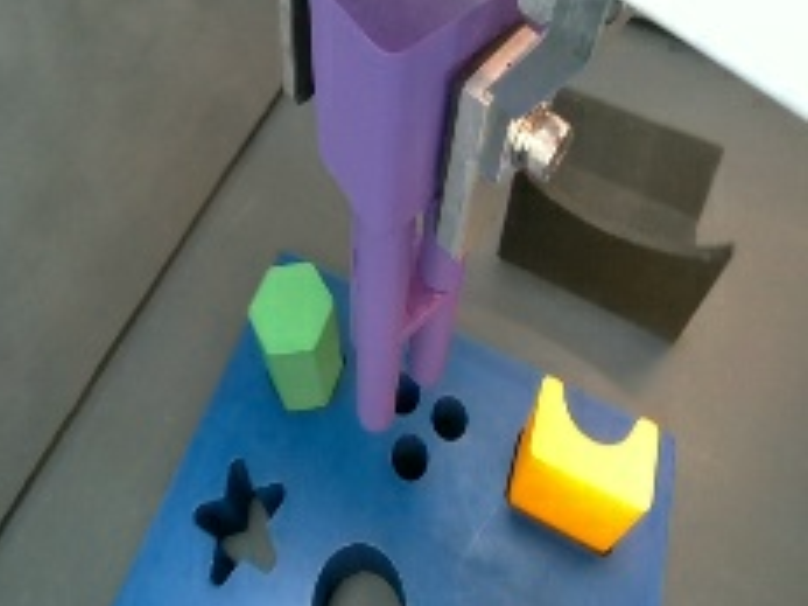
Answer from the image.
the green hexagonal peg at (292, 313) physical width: 3.6 centimetres
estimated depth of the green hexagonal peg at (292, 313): 25.9 centimetres
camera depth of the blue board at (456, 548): 25.7 centimetres
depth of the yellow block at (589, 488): 21.9 centimetres
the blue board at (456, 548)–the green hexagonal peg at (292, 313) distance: 11.3 centimetres
